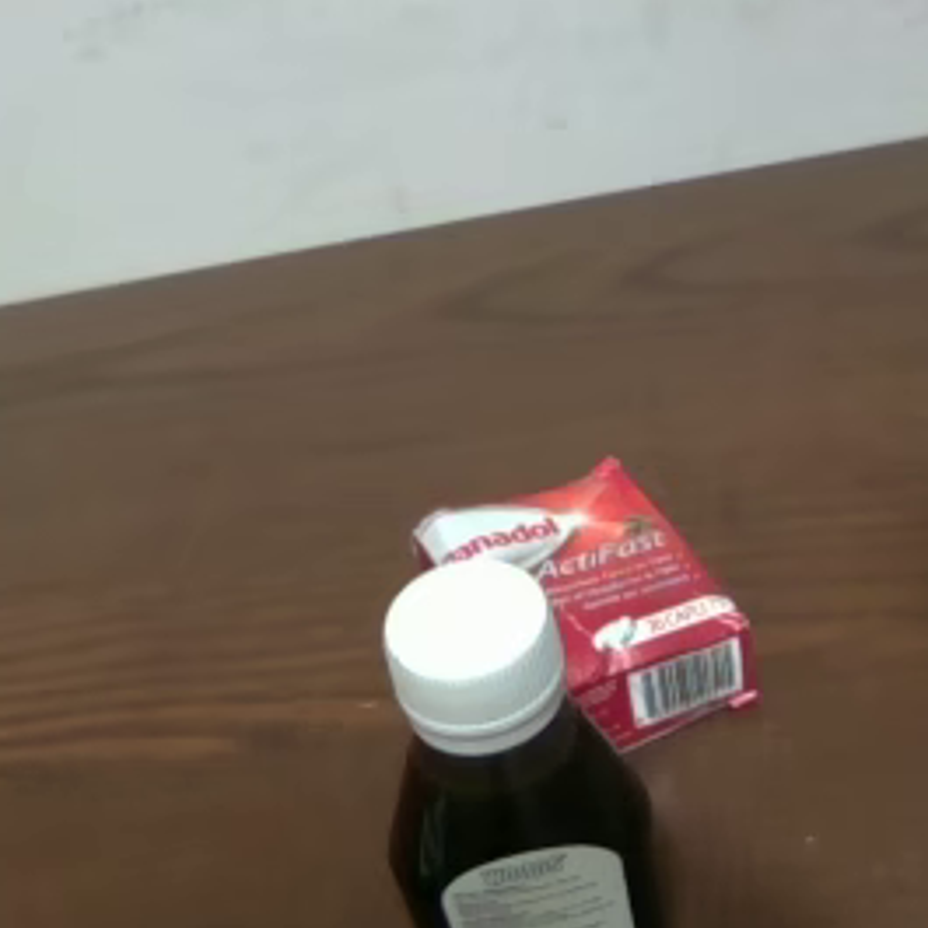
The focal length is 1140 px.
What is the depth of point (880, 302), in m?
0.467
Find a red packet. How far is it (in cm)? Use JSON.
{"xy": [653, 621], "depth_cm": 29.6}
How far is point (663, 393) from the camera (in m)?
0.444
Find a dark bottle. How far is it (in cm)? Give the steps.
Position in the image: (520, 821)
Edge pixels: (396, 814), (636, 781)
Apparent size = sqrt((636 - 396)^2 + (814 - 781)^2) = 242 px
True size: about 4.7 cm
Distance = focal length * true size / apparent size = 1140 * 4.7 / 242 = 22.1 cm
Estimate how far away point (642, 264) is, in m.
0.535
